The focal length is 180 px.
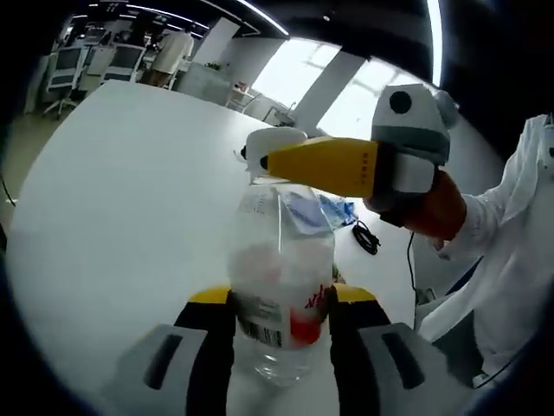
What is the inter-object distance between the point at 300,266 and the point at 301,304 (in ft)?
0.068

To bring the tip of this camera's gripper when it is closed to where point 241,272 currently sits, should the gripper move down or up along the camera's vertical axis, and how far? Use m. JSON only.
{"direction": "up", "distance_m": 0.017}

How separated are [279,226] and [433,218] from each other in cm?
16.3

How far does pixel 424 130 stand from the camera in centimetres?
10.2

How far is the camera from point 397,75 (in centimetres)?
193.8

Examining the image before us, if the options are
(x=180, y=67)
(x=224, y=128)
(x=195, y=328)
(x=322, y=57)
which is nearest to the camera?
(x=195, y=328)

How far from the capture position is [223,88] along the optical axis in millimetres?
1254

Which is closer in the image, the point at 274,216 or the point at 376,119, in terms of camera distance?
the point at 274,216

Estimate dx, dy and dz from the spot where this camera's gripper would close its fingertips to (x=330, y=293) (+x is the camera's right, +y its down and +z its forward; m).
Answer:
(0.031, 0.000, -0.029)

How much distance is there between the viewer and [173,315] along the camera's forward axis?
0.109 metres

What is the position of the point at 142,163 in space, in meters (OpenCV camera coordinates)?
(-0.211, -0.065, 0.210)

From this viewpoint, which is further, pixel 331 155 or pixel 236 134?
pixel 236 134

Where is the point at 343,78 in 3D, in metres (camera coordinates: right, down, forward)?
(1.054, -2.211, 2.467)

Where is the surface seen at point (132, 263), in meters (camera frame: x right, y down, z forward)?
(-0.134, 0.051, 0.116)

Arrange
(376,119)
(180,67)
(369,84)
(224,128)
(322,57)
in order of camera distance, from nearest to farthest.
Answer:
1. (376,119)
2. (224,128)
3. (180,67)
4. (369,84)
5. (322,57)

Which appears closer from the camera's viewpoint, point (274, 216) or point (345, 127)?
point (274, 216)

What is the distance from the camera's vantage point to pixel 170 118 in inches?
14.74

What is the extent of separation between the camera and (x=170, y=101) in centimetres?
47.3

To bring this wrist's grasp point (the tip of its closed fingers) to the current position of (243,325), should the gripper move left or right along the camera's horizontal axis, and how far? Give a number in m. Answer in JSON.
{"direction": "left", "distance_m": 0.021}

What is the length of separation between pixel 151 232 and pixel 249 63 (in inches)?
219.68

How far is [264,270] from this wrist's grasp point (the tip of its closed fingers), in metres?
0.049

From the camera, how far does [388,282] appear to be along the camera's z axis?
1.230ft

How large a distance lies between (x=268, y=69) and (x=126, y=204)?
15.706 ft

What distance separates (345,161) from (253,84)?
4934 mm

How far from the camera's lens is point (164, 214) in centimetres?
17.9

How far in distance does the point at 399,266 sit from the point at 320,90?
319.8 centimetres

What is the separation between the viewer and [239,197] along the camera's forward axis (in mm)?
298
